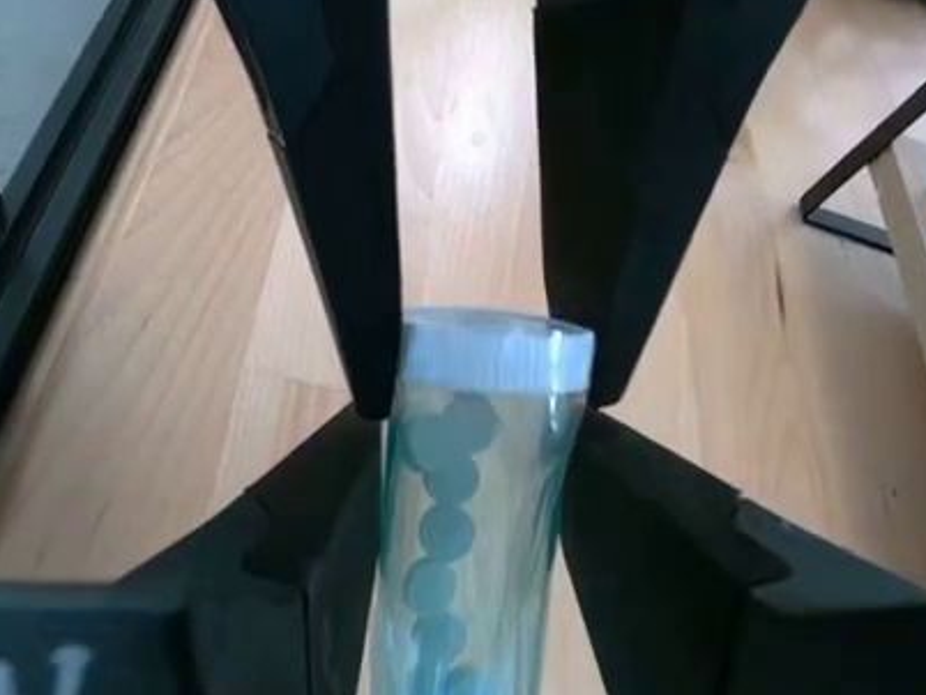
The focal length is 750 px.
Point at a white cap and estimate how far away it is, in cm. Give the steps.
Position in the image: (494, 353)
Edge pixels: (405, 344), (591, 359)
Span in the image = sqrt((591 - 405)^2 + (359 - 344)^2) = 187 px
Actual span ≈ 2.2 cm
Distance = focal length * actual span / span in the image = 750 * 2.2 / 187 = 8.8 cm
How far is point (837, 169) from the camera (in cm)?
28.9
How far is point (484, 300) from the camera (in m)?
0.239
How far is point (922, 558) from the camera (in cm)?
23.0
